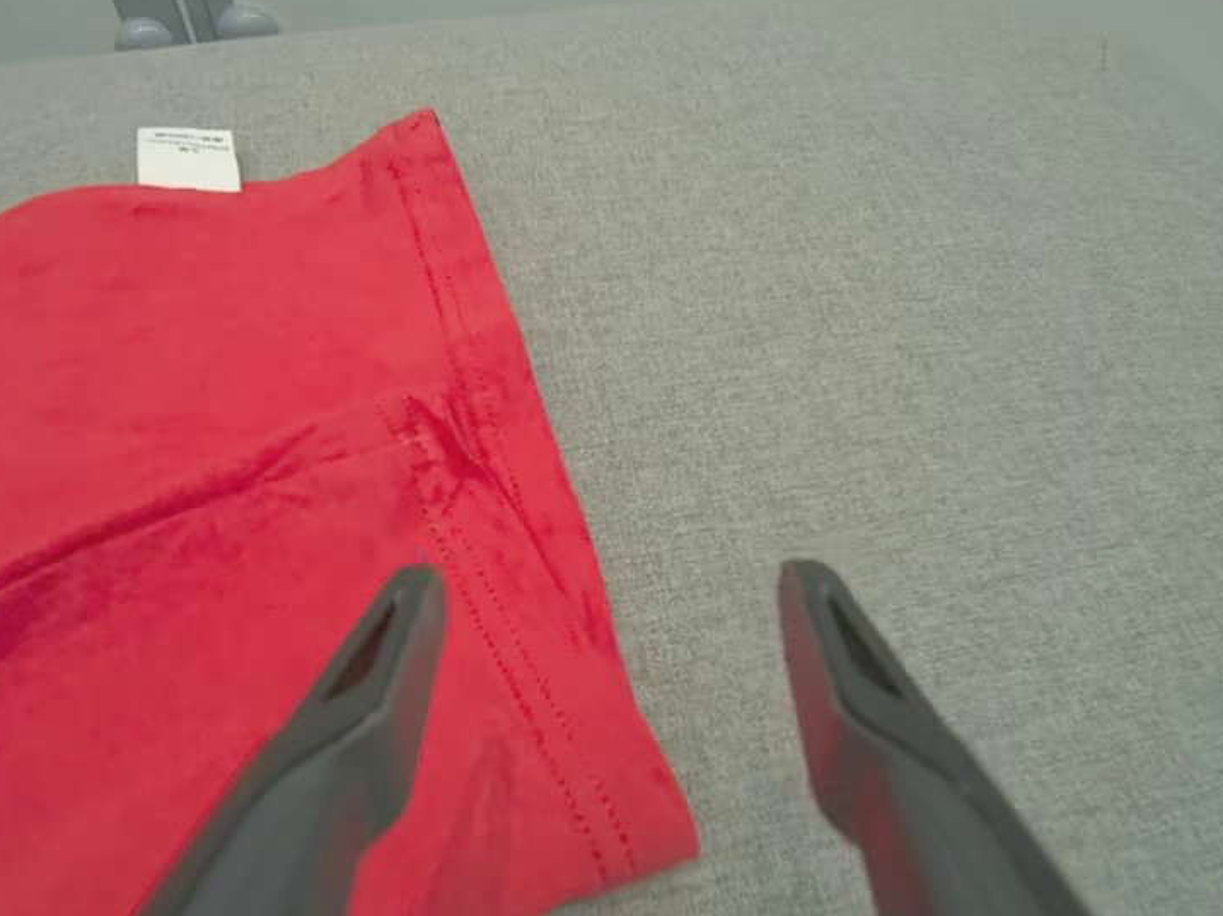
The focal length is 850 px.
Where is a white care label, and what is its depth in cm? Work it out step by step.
Position in the image: (188, 157)
Opposite edges: (137, 160), (236, 160)
Size in the image = 236 - 137 = 99 px
Real size ≈ 2.6 cm
Distance = focal length · real size / size in the image = 850 · 2.6 / 99 = 22.3 cm
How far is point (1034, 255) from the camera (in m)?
0.249
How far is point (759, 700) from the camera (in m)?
0.170
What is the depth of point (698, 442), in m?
0.202
